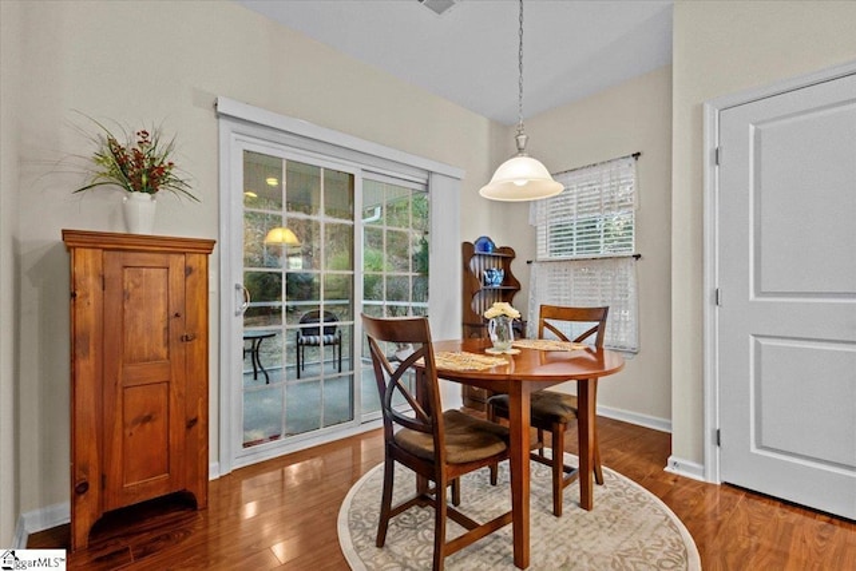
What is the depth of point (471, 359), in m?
1.90
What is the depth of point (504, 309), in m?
2.11
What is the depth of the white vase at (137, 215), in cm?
199.8
